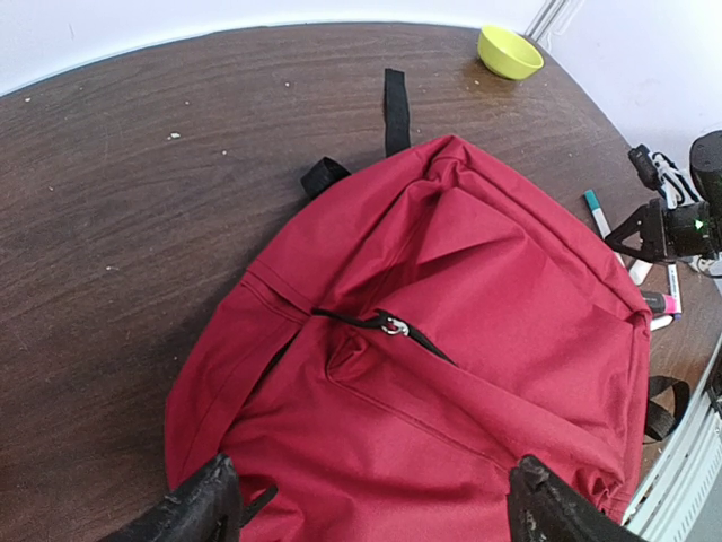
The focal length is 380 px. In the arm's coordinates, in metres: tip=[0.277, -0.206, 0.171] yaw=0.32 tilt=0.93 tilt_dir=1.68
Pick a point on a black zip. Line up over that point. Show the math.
Black zip: at (385, 321)
Where the gripper would land: (316, 470)
Error right in the image ≈ 0.030 m
Error up in the image ≈ 0.082 m
Image right, in the arm's axes = (cos(yaw), sin(yaw)) = (cos(0.32), sin(0.32)) = (0.949, 0.315)
Image up, in the arm's axes = (-sin(yaw), cos(yaw)) = (-0.315, 0.949)
Move = error right × image right + error up × image up = 0.030 × (0.949, 0.315) + 0.082 × (-0.315, 0.949) = (0.003, 0.087) m
Goal = tip + move = (0.277, -0.206) + (0.003, 0.087) = (0.280, -0.119) m
Distance to move = √(0.003² + 0.087²) = 0.087 m
Lined up before moving (within 0.02 m)? 0.087 ≥ 0.02, so no
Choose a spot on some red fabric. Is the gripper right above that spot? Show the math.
Red fabric: at (381, 440)
Where the gripper would land: (316, 470)
Error right in the image ≈ 0.038 m
Error up in the image ≈ 0.018 m
Image right, in the arm's axes = (cos(yaw), sin(yaw)) = (cos(0.32), sin(0.32)) = (0.949, 0.315)
Image up, in the arm's axes = (-sin(yaw), cos(yaw)) = (-0.315, 0.949)
Move = error right × image right + error up × image up = 0.038 × (0.949, 0.315) + 0.018 × (-0.315, 0.949) = (0.030, 0.029) m
Goal = tip + move = (0.277, -0.206) + (0.030, 0.029) = (0.307, -0.177) m
Distance to move = √(0.030² + 0.029²) = 0.042 m
Lined up (within 0.02 m)? 0.042 ≥ 0.02, so no
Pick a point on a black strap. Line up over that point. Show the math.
Black strap: at (660, 424)
Where the gripper would land: (316, 470)
Error right in the image ≈ 0.322 m
Error up in the image ≈ 0.012 m
Image right, in the arm's axes = (cos(yaw), sin(yaw)) = (cos(0.32), sin(0.32)) = (0.949, 0.315)
Image up, in the arm's axes = (-sin(yaw), cos(yaw)) = (-0.315, 0.949)
Move = error right × image right + error up × image up = 0.322 × (0.949, 0.315) + 0.012 × (-0.315, 0.949) = (0.302, 0.113) m
Goal = tip + move = (0.277, -0.206) + (0.302, 0.113) = (0.579, -0.093) m
Distance to move = √(0.302² + 0.113²) = 0.322 m
Lined up before moving (within 0.02 m)? 0.322 ≥ 0.02, so no
